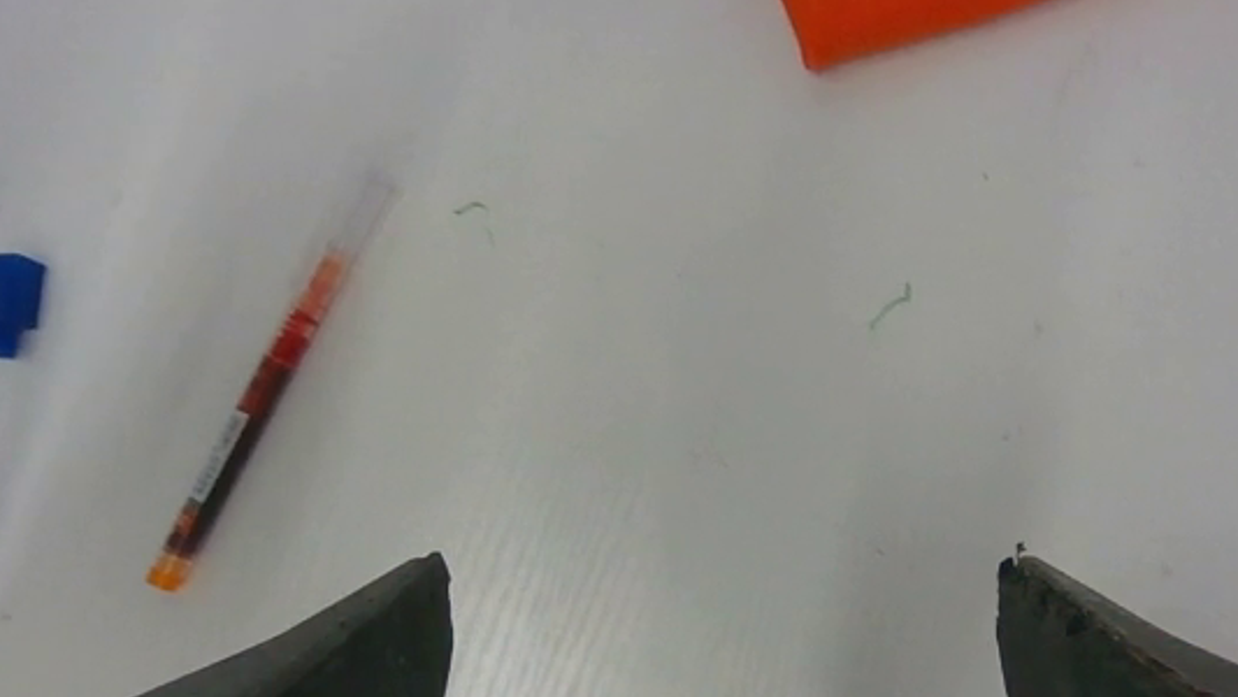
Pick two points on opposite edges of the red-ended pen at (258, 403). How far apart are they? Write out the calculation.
Actual size ≈ 14.3 cm
Edge pixels: (160, 586), (382, 177)
Size in pixels = √((382 - 160)² + (586 - 177)²) = 465 px
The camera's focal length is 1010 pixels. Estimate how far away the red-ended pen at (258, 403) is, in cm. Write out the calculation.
Distance = focal length · actual size / size in pixels = 1010 · 14.3 / 465 = 31.1 cm
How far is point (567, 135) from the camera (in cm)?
31.6
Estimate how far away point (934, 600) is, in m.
0.276
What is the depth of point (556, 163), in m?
0.315
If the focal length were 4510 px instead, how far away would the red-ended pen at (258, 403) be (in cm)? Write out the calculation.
Distance = focal length · actual size / size in pixels = 4510 · 14.3 / 465 = 138.7 cm
